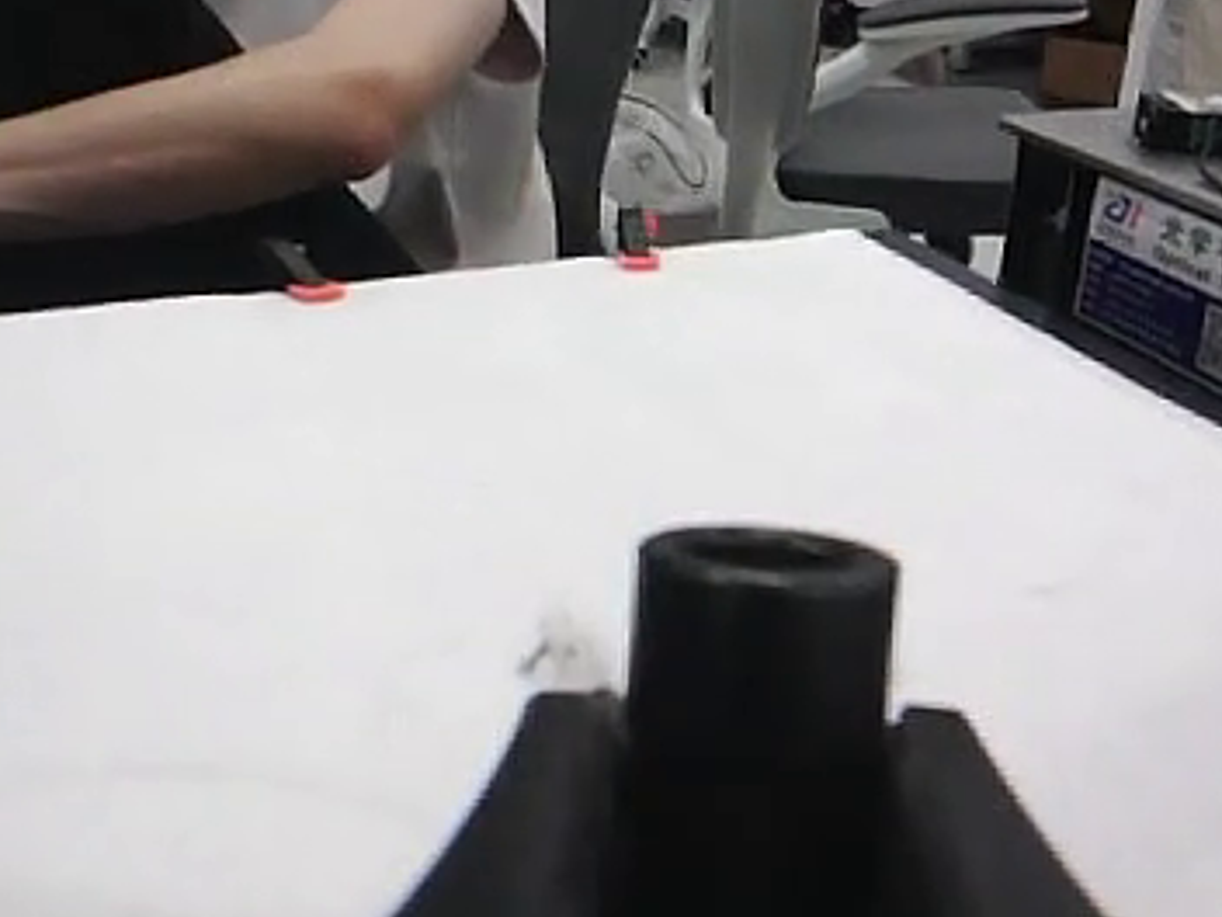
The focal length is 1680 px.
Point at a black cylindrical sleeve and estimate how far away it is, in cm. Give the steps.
Location: (762, 633)
Edges: (617, 802), (883, 821)
Size in the image = sqrt((883 - 617)^2 + (821 - 802)^2) = 267 px
Real size: about 1.6 cm
Depth = focal length * real size / size in the image = 1680 * 1.6 / 267 = 10.1 cm
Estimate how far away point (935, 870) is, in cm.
9.2
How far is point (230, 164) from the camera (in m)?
0.723
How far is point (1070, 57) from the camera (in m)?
3.681
